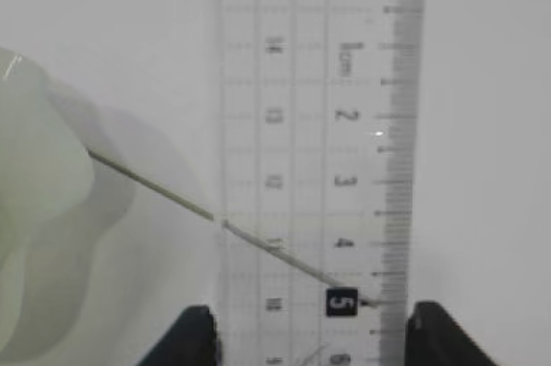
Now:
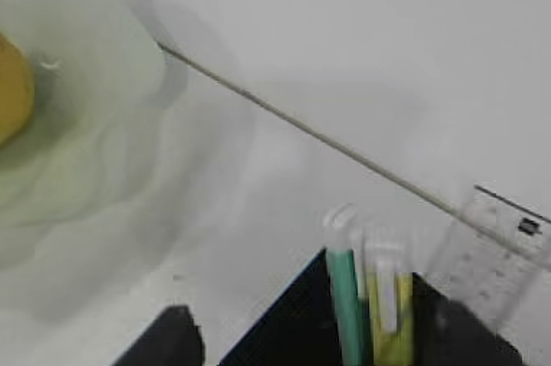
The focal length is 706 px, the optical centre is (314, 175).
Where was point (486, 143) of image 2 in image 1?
[509, 267]
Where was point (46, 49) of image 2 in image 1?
out of view
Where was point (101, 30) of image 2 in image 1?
[22, 139]
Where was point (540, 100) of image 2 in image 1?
out of view
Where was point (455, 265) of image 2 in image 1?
out of view
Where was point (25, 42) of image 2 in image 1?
out of view
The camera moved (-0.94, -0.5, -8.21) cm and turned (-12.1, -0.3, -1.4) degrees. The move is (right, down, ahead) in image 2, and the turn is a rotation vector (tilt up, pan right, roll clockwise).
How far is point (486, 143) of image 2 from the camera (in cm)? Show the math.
In image 1: (509, 267)
Lens distortion: small
With the camera's turn undone = (509, 267) rotated by (12.1, 0.3, 1.4) degrees = (511, 122)
Parallax in x = 511 - 486 = 25 px
Pixels from centre = 511 - 314 = 197 px
Depth = (focal length · move right - pixels from centre · move ahead) / parallax = (706 · (-0.94) - 197 · (-8.21)) / 25 = (-663.64 - (-1617.37)) / 25 = 953.73 / 25 = 38.1 cm
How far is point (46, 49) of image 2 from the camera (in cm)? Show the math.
In image 1: out of view, so can't triangulate
Estimated depth ≈ 39.9 cm
